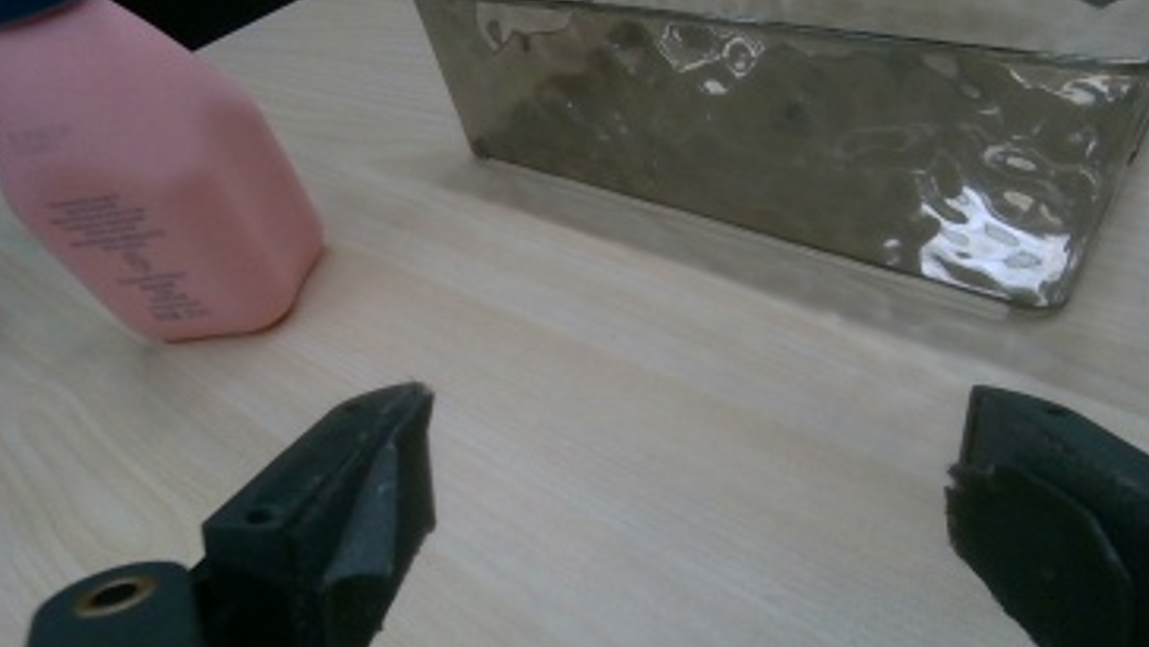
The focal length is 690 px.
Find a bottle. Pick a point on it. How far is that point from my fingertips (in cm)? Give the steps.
Where the fingertips would meet: at (681, 412), depth ≈ 11.2 cm
Bottle: at (153, 187), depth ≈ 21.2 cm
Ahead = object depth - fingertip depth = 21.2 - 11.2 = 10.0 cm
Right of the fingertips ≈ -15.6 cm
Down from the fingertips ≈ -6.4 cm
Distance = √(ahead² + right² + down²) = √(10.0² + (-15.6)² + (-6.4)²) = 19.6 cm
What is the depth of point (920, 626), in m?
0.152
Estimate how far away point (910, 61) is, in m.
0.172
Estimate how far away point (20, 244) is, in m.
0.355
